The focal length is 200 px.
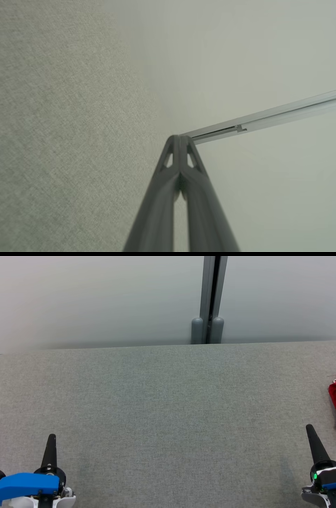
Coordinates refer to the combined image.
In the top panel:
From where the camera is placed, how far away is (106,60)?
277mm

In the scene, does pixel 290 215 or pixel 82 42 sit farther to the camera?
pixel 290 215

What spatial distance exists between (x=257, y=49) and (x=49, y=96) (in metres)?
0.585

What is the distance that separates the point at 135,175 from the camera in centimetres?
25.4

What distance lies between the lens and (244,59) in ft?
1.991

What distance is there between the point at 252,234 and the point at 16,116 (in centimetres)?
108.3

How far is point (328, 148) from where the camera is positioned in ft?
2.158

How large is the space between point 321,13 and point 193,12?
0.355 meters

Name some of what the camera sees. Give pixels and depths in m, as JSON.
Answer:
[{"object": "thin metal rail", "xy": [316, 103], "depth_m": 0.608}]

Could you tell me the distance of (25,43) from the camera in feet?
0.578

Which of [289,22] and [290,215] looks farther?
[290,215]

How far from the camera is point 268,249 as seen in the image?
0.945 meters

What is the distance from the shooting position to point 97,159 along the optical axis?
8.22 inches

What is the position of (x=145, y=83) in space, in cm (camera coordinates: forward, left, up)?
(36.6, 4.0, 7.7)

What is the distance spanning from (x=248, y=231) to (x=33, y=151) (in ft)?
3.399

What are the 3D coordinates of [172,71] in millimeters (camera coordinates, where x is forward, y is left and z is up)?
(684, -15, 187)

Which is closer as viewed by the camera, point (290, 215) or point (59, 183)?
point (59, 183)

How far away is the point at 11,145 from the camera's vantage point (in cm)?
14.5
